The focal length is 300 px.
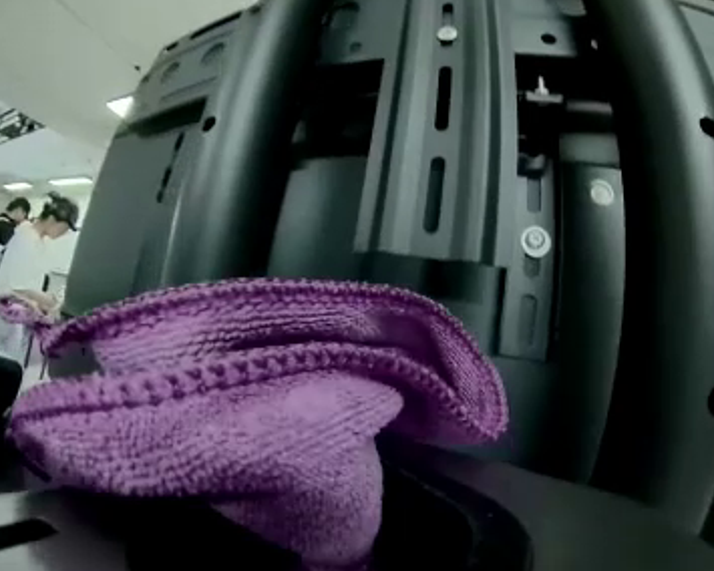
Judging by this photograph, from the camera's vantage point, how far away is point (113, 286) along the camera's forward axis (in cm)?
34.1

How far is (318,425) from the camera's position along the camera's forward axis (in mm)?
64

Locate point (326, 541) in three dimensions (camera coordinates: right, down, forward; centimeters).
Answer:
(-0.7, 6.2, 6.1)

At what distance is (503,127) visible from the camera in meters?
0.136

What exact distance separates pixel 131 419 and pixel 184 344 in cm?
1.9

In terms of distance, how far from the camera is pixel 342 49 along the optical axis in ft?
0.582

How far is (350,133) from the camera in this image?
0.728 ft

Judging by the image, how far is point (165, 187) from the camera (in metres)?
0.343

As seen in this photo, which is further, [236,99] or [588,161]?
[588,161]

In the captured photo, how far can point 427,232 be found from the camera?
0.142 m

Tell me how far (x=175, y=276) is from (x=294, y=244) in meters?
0.100

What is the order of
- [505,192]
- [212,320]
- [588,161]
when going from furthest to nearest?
[588,161] > [505,192] > [212,320]

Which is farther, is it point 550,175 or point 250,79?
point 550,175

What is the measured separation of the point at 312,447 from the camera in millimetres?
61

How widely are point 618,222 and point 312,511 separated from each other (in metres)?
0.209

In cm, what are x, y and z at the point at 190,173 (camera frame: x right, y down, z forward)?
(-8.3, -5.6, 13.5)

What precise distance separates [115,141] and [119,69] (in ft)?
8.456

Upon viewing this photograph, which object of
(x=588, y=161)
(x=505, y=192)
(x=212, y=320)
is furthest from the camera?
(x=588, y=161)

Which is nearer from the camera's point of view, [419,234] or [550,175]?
[419,234]

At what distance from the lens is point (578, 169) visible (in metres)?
0.161

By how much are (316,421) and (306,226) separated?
0.578ft

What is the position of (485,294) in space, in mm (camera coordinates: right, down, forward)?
(76, 5, 173)

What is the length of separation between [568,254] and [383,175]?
116 mm
